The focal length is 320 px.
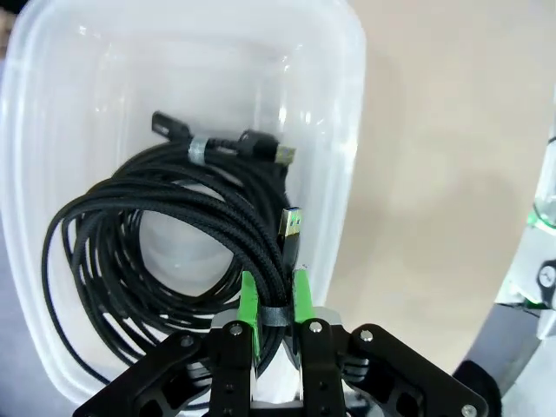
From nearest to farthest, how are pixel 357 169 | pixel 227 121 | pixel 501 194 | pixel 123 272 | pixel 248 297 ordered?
pixel 248 297, pixel 123 272, pixel 227 121, pixel 357 169, pixel 501 194

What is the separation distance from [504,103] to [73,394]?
0.530 metres

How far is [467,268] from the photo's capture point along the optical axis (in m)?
0.344

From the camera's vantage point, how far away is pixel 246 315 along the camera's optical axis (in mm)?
116

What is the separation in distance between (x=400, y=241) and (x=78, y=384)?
349 millimetres

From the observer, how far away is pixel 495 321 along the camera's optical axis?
1.542 meters

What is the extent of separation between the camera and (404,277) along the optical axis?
0.334 m

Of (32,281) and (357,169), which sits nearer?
(32,281)

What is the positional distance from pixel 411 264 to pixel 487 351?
198.0 cm

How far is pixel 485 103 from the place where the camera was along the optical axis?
277 mm

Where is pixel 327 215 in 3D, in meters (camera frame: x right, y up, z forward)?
(0.029, -0.001, 0.177)

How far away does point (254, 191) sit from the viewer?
0.204m

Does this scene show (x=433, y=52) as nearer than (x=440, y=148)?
Yes

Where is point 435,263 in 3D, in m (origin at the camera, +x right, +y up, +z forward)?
(0.185, -0.058, 0.333)

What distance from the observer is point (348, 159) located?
0.542 ft

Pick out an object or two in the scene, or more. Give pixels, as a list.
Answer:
- cables [174, 235]

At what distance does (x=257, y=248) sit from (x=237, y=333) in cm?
3.9

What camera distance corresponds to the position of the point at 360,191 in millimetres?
294
